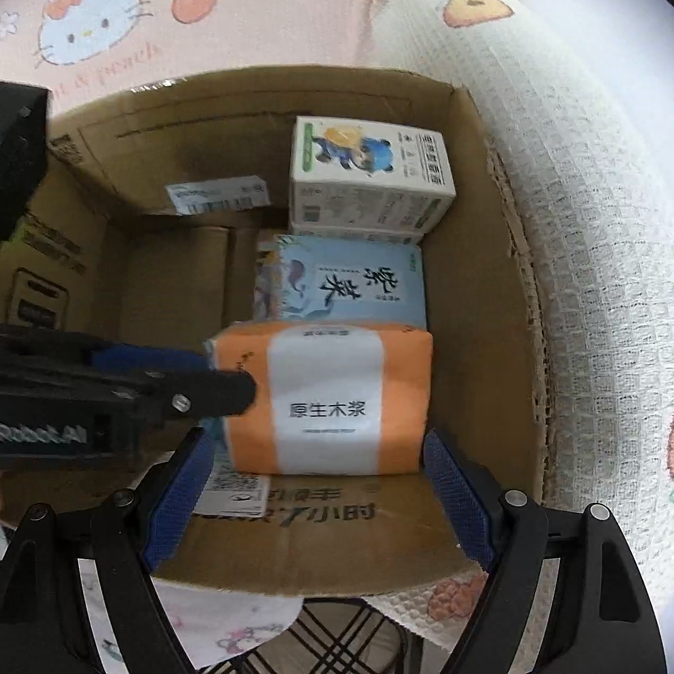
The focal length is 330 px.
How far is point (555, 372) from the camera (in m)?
0.109
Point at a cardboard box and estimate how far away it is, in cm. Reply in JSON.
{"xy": [356, 173], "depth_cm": 14.1}
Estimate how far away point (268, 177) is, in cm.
21.5
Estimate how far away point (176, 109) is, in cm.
14.7
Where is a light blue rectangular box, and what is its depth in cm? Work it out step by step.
Pixel: (324, 279)
Opposite edges: (273, 276), (424, 286)
Span in the image = sqrt((424 - 273)^2 + (286 - 276)^2) = 151 px
True span ≈ 9.2 cm
Distance from the camera = focal length * true span / span in the image = 330 * 9.2 / 151 = 20.1 cm
